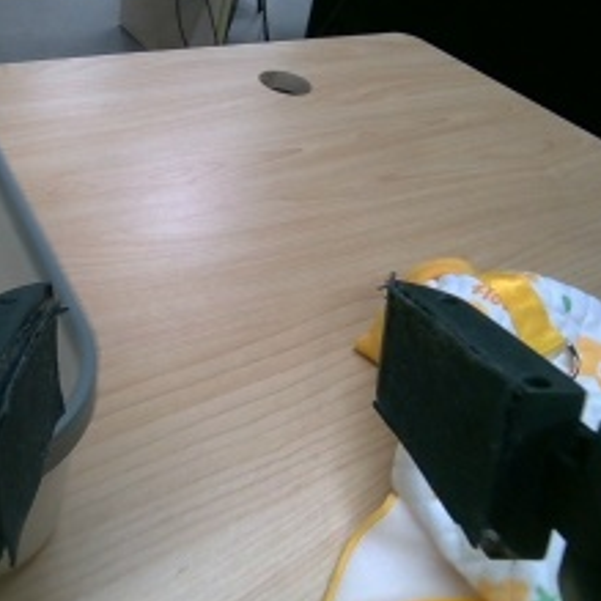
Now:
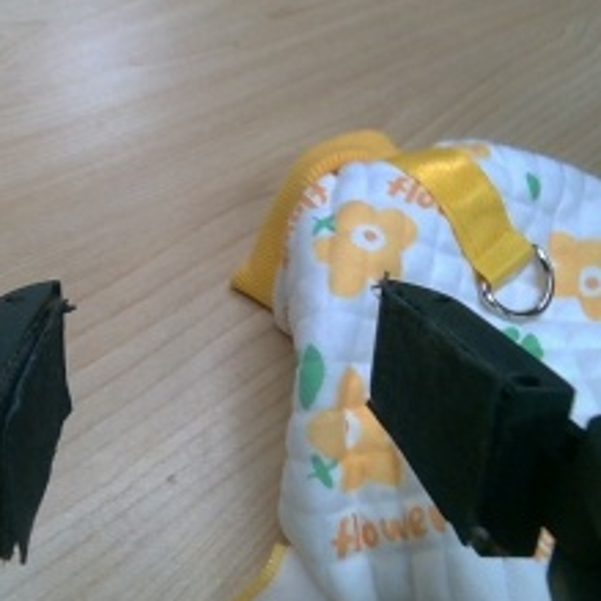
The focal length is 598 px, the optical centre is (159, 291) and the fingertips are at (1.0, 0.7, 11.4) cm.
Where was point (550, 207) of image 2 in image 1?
[578, 319]
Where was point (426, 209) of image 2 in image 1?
[495, 305]
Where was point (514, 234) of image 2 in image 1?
[553, 330]
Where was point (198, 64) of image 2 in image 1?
[329, 205]
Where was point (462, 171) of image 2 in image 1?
[520, 287]
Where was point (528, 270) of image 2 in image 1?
[562, 355]
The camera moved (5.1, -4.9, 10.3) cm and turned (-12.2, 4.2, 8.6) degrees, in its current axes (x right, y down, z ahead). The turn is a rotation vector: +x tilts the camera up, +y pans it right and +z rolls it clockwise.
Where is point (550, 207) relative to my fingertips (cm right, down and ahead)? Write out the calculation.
In image 1: (578, 319)
Lens distortion: small
With the camera's turn undone = (578, 319) rotated by (12.2, -4.2, -8.6) degrees = (515, 134)
Shift in y = 134 - 207 = -73 px
Pixels from centre = 134 - 291 = -157 px
Depth = (focal length · move down - pixels from centre · move ahead) / shift = (598 · (-4.9) - (-157) · 10.3) / (-73) = (-2930.2 - (-1617.1)) / (-73) = -1313.1 / (-73) = 18.0 cm
Right of the camera = (x - centre x) · depth / focal length = (550 - 159) · 18.0 / 598 = 11.8 cm
Down from the camera = (y - centre y) · depth / focal length = (207 - 291) · 18.0 / 598 = -2.5 cm
Offset = (right, down, depth) - fingertips = (11.8, -2.5, 18.0) - (1.0, 0.7, 11.4) = (10.8, -3.2, 6.6) cm
Would closing now pinch that exact spot? no
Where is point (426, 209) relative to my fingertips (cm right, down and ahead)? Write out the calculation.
In image 1: (495, 305)
Lens distortion: small
With the camera's turn undone = (495, 305) rotated by (12.2, -4.2, -8.6) degrees = (436, 131)
Shift in y = 131 - 209 = -78 px
Pixels from centre = 131 - 291 = -160 px
Depth = (focal length · move down - pixels from centre · move ahead) / shift = (598 · (-4.9) - (-160) · 10.3) / (-78) = (-2930.2 - (-1648)) / (-78) = -1282.2 / (-78) = 16.4 cm
Right of the camera = (x - centre x) · depth / focal length = (426 - 159) · 16.4 / 598 = 7.3 cm
Down from the camera = (y - centre y) · depth / focal length = (209 - 291) · 16.4 / 598 = -2.2 cm
Offset = (right, down, depth) - fingertips = (7.3, -2.2, 16.4) - (1.0, 0.7, 11.4) = (6.3, -2.9, 5.0) cm
Would closing now pinch that exact spot? no
